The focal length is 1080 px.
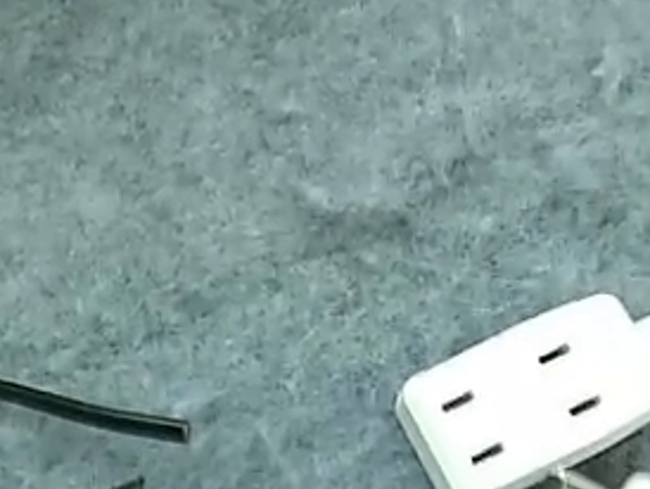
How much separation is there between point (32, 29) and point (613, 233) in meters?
0.139

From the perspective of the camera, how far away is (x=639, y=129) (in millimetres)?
244

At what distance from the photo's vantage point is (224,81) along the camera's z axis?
25.0 centimetres

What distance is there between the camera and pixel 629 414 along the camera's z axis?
0.209 m

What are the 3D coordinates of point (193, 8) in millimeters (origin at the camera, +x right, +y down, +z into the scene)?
(-31, -55, 255)

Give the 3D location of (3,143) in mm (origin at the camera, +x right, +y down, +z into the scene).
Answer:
(-75, -24, 247)

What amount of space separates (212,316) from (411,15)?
0.267ft

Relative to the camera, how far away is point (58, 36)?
0.834 ft

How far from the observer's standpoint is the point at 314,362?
230 mm

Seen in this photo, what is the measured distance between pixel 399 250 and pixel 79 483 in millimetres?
85

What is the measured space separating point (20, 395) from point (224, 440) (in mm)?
46

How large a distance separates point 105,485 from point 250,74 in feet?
0.322

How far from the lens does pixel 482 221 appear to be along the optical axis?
23.8 centimetres

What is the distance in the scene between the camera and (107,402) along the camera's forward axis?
22.8cm

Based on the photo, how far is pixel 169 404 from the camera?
228 mm

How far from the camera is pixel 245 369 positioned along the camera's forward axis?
23.0cm

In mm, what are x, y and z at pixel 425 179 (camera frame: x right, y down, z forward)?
(21, -14, 241)

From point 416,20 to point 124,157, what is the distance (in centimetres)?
7.2
